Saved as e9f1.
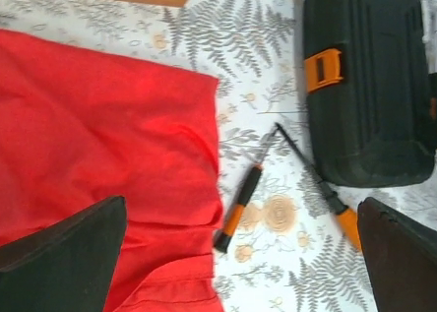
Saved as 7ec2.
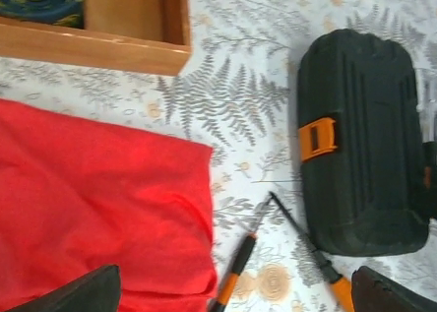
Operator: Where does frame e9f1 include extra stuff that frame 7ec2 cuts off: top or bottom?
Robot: Bottom
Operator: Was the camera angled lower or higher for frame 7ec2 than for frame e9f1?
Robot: Higher
